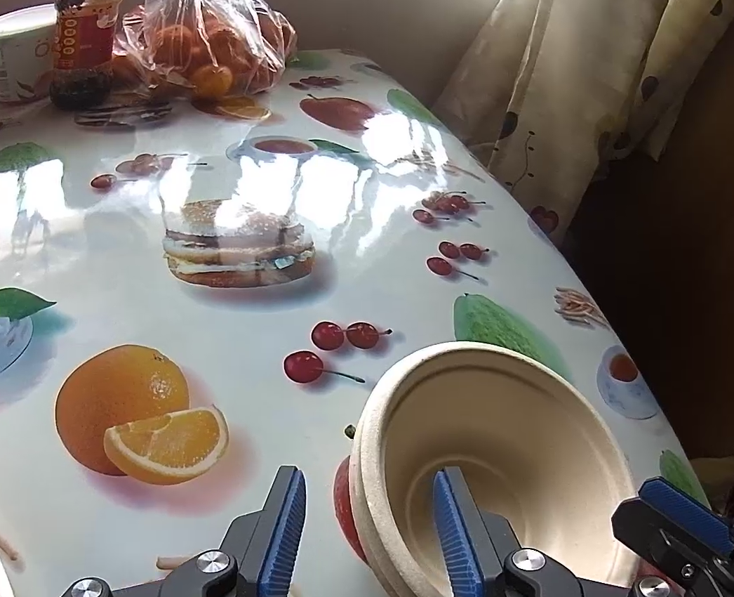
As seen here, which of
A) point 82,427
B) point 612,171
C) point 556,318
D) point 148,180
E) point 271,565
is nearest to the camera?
point 271,565

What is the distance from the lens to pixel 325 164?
1.163 ft

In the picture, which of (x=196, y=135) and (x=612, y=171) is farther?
(x=612, y=171)

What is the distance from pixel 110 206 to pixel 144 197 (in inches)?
0.96

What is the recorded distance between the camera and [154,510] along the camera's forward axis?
142 millimetres

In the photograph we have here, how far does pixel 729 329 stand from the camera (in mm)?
669

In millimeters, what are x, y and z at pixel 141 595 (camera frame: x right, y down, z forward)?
(-44, 55, 60)

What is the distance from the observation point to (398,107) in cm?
48.1

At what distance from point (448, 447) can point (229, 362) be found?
111 millimetres

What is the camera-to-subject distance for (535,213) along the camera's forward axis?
594 millimetres

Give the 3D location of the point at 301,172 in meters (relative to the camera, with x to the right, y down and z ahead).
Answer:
(-0.052, -0.102, 0.334)

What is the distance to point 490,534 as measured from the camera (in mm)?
80

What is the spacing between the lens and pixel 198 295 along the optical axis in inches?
8.66

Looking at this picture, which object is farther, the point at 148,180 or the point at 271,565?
the point at 148,180

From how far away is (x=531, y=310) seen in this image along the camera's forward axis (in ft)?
1.02

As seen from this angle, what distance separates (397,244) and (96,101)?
1.045ft

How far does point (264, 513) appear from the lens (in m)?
0.09

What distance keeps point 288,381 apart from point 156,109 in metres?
0.30

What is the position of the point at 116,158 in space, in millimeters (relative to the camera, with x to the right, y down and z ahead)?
(-187, -113, 276)

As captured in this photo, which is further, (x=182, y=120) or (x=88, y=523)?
(x=182, y=120)

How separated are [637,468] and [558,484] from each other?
5.41 inches

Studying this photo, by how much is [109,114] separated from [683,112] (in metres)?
1.06

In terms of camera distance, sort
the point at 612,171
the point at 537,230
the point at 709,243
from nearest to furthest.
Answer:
1. the point at 537,230
2. the point at 709,243
3. the point at 612,171
